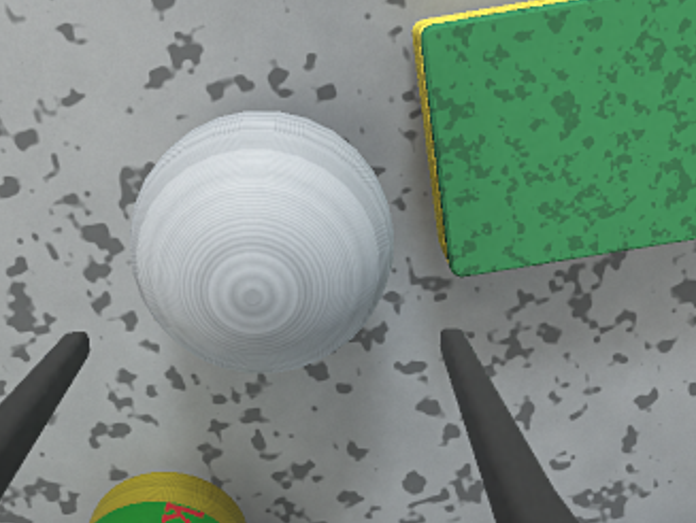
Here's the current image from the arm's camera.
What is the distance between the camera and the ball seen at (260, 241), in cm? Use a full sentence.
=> The distance between the lens and the ball seen at (260, 241) is 15.2 cm.
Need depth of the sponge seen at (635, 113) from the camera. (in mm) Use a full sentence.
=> In camera coordinates, the sponge seen at (635, 113) has a depth of 185 mm.
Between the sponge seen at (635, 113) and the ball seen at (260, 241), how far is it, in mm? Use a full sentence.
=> The real-world distance between the ball seen at (260, 241) and the sponge seen at (635, 113) is approximately 104 mm.
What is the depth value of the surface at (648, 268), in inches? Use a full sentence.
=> The surface at (648, 268) has a depth from the camera of 9.0 in.
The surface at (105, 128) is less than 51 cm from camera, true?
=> yes
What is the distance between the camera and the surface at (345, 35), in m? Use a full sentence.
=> The distance from the camera to the surface at (345, 35) is 0.198 m.
